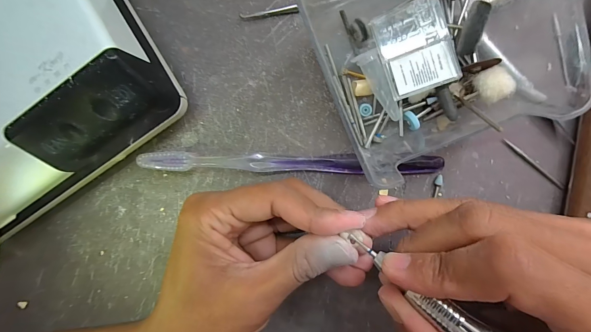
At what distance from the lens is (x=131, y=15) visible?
6.99 inches

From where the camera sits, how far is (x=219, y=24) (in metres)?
0.200

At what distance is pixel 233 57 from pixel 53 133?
111mm

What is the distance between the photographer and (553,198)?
0.577 ft

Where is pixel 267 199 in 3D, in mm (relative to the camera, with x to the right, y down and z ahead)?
(-13, 16, 140)

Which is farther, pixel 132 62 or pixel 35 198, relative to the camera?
pixel 35 198

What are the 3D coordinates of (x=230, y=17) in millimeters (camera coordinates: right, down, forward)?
(-44, -100, 198)

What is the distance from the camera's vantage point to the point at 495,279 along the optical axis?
93 mm

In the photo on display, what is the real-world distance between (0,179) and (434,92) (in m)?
0.234

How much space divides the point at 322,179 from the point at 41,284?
227 millimetres

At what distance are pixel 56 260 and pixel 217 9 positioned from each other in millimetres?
218

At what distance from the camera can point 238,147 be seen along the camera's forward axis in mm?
200

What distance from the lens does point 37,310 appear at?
0.226 metres

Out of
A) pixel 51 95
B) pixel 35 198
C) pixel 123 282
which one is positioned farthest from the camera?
pixel 123 282

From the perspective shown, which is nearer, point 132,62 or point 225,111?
point 132,62

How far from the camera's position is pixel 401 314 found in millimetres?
118

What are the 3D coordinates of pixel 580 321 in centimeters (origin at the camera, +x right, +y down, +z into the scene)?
(8.3, 4.5, 8.8)

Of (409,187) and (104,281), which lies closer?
(409,187)

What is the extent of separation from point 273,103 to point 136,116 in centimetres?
8.2

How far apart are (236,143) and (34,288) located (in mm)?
194

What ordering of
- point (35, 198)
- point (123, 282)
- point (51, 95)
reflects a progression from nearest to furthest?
point (51, 95) → point (35, 198) → point (123, 282)

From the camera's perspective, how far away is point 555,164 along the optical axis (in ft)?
0.573

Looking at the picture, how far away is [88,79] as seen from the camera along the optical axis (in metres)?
0.140
